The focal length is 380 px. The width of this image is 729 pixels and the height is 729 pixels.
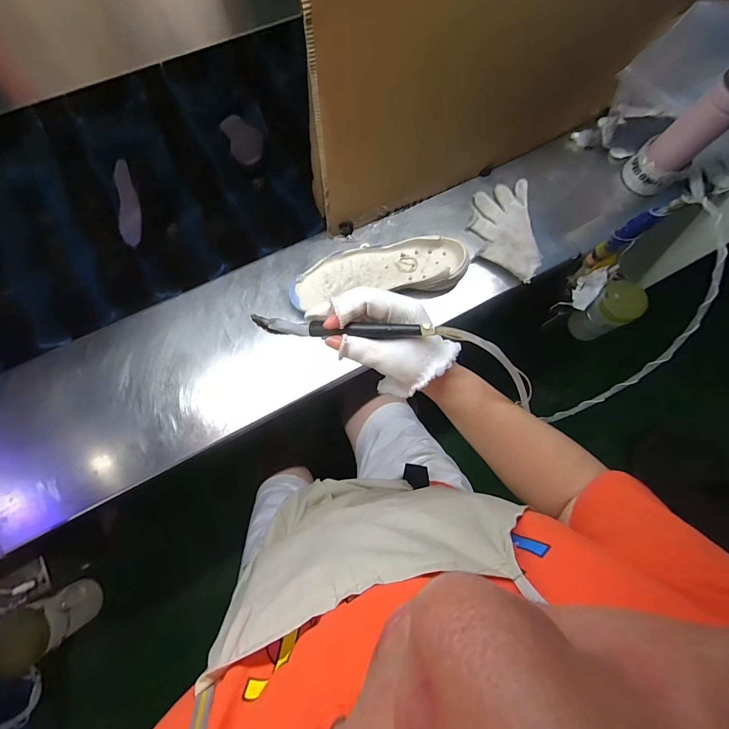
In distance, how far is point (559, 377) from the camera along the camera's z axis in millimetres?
1324

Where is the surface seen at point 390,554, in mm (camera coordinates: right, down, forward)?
(16, 118, 237)

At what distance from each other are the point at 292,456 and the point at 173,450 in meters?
0.541

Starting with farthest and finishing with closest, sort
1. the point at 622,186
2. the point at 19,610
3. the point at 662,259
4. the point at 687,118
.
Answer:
the point at 662,259 > the point at 622,186 > the point at 687,118 > the point at 19,610

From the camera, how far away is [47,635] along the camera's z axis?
523 mm

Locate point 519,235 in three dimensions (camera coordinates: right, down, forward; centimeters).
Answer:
(26.8, -22.4, 64.9)

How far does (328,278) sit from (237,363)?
0.640 feet

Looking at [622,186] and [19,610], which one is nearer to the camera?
[19,610]

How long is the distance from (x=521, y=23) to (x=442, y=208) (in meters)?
0.259

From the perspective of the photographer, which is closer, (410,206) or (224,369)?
(224,369)

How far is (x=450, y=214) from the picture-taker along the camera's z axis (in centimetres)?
65.8

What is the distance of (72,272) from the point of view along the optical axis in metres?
0.646

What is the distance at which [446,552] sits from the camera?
9.34 inches

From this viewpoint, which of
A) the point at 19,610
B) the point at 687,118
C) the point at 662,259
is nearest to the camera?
the point at 19,610

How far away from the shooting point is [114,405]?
21.54 inches

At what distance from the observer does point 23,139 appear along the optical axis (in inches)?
26.89

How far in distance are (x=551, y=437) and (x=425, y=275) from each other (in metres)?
0.325

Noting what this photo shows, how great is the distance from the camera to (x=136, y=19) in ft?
1.457

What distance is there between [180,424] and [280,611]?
39.8cm

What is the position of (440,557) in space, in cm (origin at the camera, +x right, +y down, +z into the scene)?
(4.6, 11.6, 23.0)

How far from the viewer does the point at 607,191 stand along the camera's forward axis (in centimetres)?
74.4

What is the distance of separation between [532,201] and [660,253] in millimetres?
573
